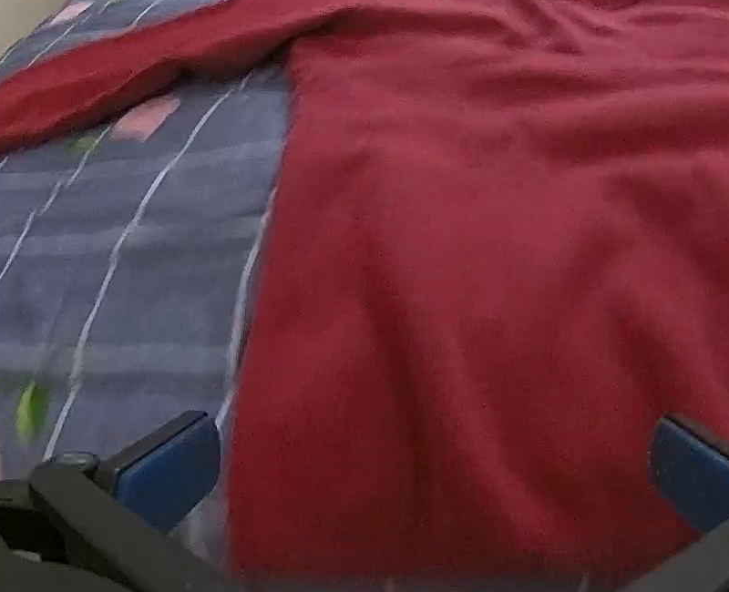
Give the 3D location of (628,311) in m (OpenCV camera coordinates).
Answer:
(0.098, 0.006, 0.239)

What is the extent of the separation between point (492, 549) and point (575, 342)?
0.08 meters

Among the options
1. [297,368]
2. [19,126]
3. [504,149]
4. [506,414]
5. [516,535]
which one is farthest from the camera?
[19,126]

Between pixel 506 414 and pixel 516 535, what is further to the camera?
pixel 506 414

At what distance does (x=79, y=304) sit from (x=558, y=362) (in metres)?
0.21

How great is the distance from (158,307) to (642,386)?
20.1cm

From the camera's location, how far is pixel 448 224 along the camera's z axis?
0.943 feet

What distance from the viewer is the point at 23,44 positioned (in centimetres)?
55.1

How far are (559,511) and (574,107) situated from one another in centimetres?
23.8

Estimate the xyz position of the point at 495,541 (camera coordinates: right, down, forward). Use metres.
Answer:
(0.039, 0.076, 0.196)

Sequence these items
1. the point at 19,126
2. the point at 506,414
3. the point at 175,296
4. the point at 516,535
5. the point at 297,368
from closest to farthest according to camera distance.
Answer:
the point at 516,535, the point at 506,414, the point at 297,368, the point at 175,296, the point at 19,126

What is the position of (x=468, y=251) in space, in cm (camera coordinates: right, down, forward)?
(4.2, -1.8, 27.2)

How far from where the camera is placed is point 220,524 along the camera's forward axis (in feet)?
0.73

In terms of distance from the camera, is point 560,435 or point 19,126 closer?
point 560,435

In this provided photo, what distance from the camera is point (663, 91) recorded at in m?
0.34

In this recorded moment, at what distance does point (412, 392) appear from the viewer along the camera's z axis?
233mm

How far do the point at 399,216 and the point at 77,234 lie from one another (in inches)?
6.66

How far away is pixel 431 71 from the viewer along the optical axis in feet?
1.31

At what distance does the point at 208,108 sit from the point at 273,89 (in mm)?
44

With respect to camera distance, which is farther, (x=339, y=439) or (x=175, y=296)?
(x=175, y=296)

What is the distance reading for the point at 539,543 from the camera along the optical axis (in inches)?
7.55

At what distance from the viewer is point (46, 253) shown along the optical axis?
0.32 metres

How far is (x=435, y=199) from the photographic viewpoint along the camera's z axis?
30.1 centimetres
